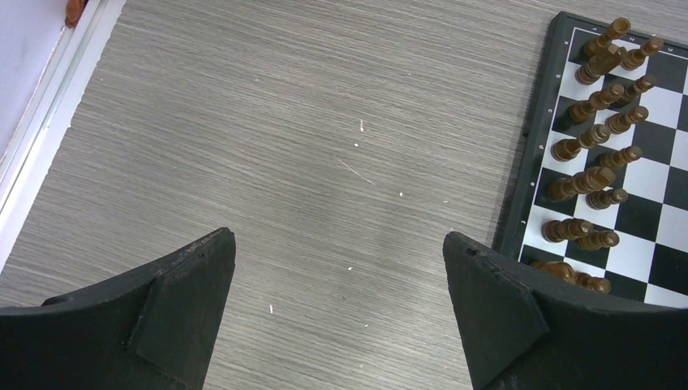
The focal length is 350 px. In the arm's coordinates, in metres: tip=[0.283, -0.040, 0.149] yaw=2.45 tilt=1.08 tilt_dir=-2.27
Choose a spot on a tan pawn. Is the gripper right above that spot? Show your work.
Tan pawn: pixel (651, 48)
Going straight down, the gripper lands at: (337, 254)
Error right in the image ≈ 0.236 m
Error up in the image ≈ 0.151 m
Image right, in the arm's axes = (cos(yaw), sin(yaw)) = (cos(2.45), sin(2.45)) = (-0.770, 0.638)
Image up, in the arm's axes = (-sin(yaw), cos(yaw)) = (-0.638, -0.770)
Move = error right · image right + error up · image up = 0.236 · (-0.770, 0.638) + 0.151 · (-0.638, -0.770) = (-0.278, 0.034) m
Target = tip + move = (0.283, -0.040) + (-0.278, 0.034) = (0.005, -0.006) m
Length of the move = √((-0.278)² + 0.034²) = 0.280 m
Lined up (within 0.02 m)? 0.280 ≥ 0.02, so no
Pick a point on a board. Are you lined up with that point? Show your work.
Board: pixel (643, 266)
Going straight down, the gripper lands at: (337, 254)
Error right in the image ≈ 0.229 m
Error up in the image ≈ -0.010 m
Image right, in the arm's axes = (cos(yaw), sin(yaw)) = (cos(2.45), sin(2.45)) = (-0.770, 0.638)
Image up, in the arm's axes = (-sin(yaw), cos(yaw)) = (-0.638, -0.770)
Move = error right · image right + error up · image up = 0.229 · (-0.770, 0.638) + (-0.010) · (-0.638, -0.770) = (-0.170, 0.154) m
Target = tip + move = (0.283, -0.040) + (-0.170, 0.154) = (0.113, 0.114) m
Length of the move = √((-0.170)² + 0.154²) = 0.229 m
Lined up (within 0.02 m)? 0.229 ≥ 0.02, so no
